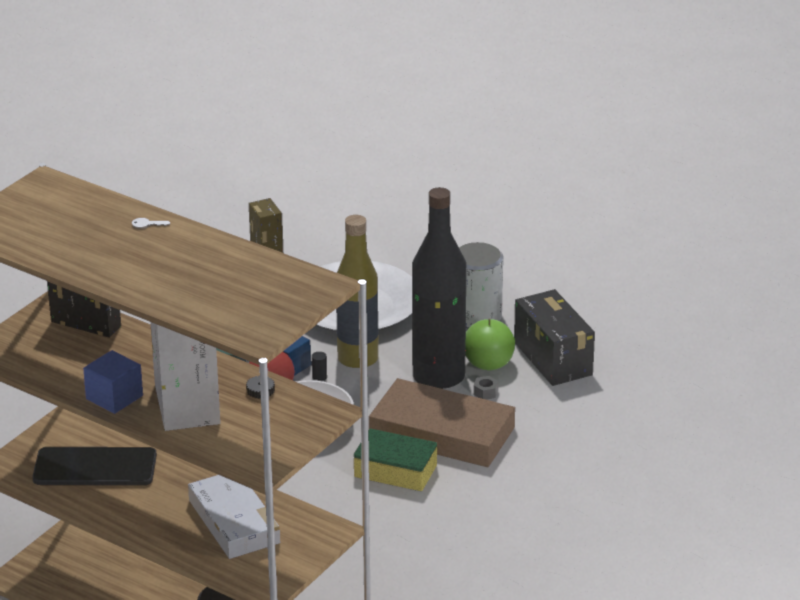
A straight line from the box @ (x=445, y=420) to the can @ (x=483, y=282) would be 28 cm long.
Measured from the camera, the bottle @ (x=349, y=311) sits behind pixel (x=95, y=481) by 48 cm.
The range from the camera to the sponge @ (x=398, y=460) is 322 cm.
The box @ (x=445, y=420) is at a depth of 330 cm.
The distance between the lens and pixel (x=467, y=205) is 384 cm.
The picture puts pixel (x=383, y=321) at a depth of 355 cm.
